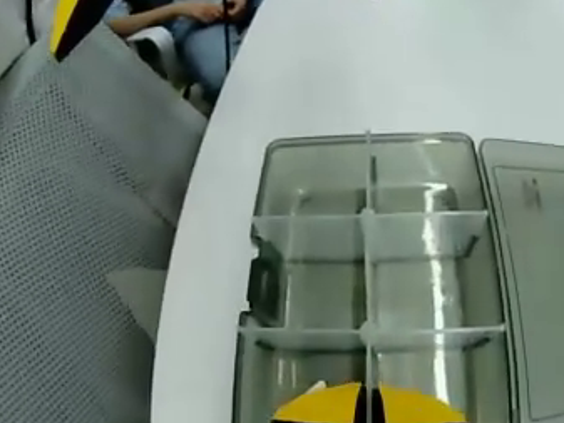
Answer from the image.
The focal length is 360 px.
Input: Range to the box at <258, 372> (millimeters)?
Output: I'd say 156mm.
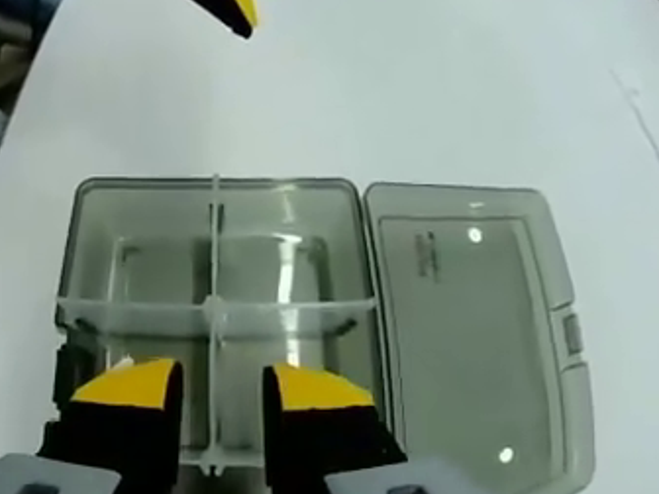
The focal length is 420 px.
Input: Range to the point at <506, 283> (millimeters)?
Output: I'd say 193mm.
